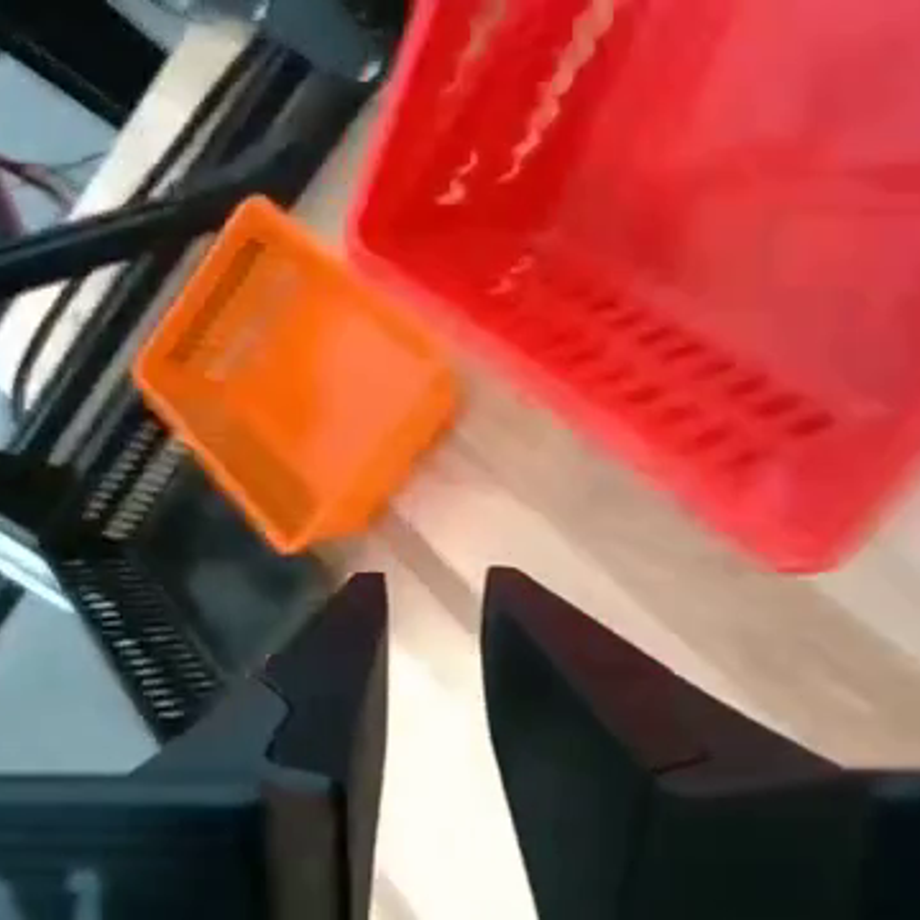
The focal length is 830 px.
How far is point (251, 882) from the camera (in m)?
0.037
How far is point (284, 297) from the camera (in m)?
0.443
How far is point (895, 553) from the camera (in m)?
0.288
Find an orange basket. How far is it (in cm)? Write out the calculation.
Location: (292, 374)
Edges: (180, 298), (403, 482)
Apparent size = √((403 - 180)² + (482 - 298)²) = 289 px
Real size ≈ 14.6 cm
Depth = focal length × real size / apparent size = 830 × 14.6 / 289 = 41.9 cm
